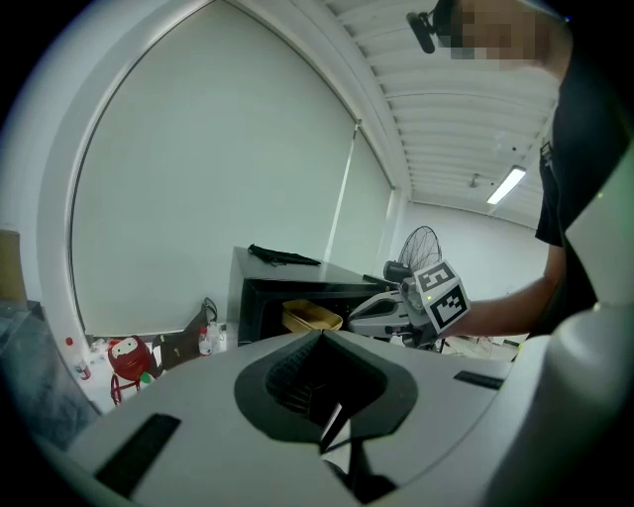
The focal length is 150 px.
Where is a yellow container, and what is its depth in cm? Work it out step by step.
Position in the image: (309, 318)
Endpoints: (281, 315), (338, 315)
Size in the image = 338 - 281 = 57 px
Real size ≈ 16.2 cm
Distance = focal length * real size / size in the image = 150 * 16.2 / 57 = 42.6 cm
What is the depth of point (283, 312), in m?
0.387
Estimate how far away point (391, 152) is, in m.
2.037
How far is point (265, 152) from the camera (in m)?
0.809
